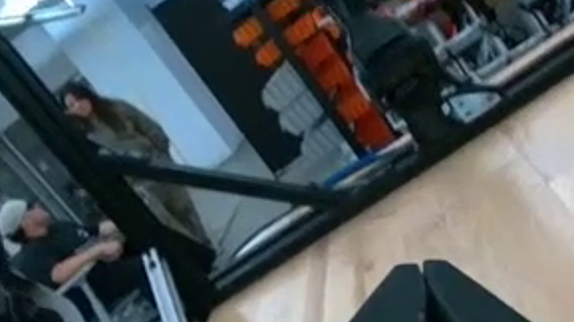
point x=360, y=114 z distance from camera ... 2.88 m
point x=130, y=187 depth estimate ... 0.80 m
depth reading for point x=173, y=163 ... 0.79 m
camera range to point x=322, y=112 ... 2.99 m
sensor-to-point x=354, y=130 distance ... 2.93 m
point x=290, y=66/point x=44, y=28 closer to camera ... point x=290, y=66
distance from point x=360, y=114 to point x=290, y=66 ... 0.39 m
